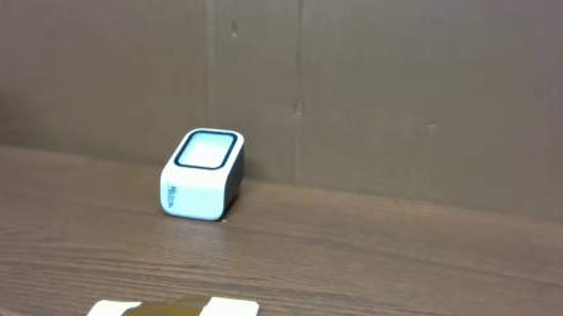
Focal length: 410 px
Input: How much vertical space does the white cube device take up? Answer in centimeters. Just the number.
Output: 8.7
